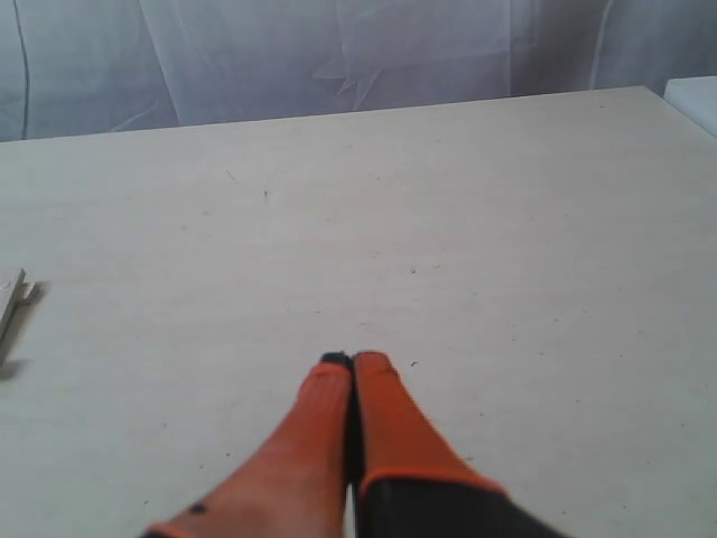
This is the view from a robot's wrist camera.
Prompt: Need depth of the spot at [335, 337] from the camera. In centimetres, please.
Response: approximately 36.4 centimetres

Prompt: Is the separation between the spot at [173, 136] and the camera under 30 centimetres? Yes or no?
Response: no

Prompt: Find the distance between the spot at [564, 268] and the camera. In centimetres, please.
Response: approximately 40.3 centimetres

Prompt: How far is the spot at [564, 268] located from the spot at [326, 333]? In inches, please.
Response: approximately 7.1 inches

